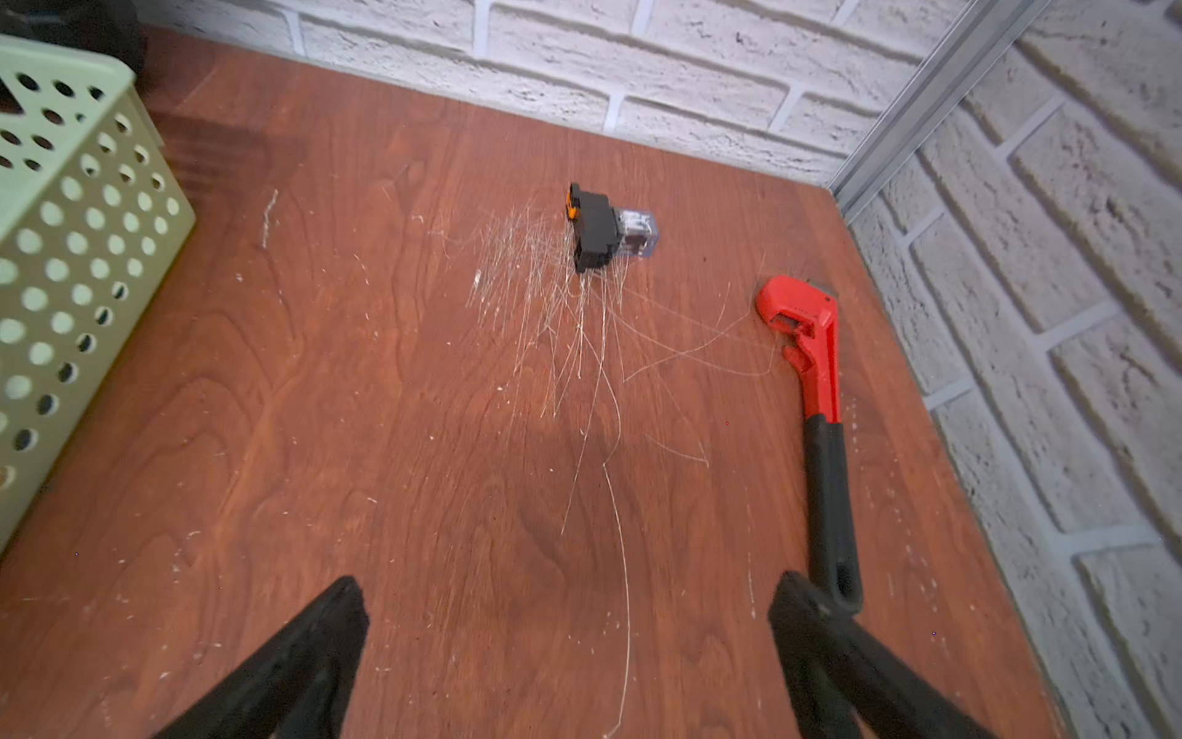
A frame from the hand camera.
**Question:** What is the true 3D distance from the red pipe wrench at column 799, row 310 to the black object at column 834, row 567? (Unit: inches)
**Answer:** 6.7 in.

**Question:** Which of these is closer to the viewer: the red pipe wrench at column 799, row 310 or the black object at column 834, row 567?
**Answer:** The black object.

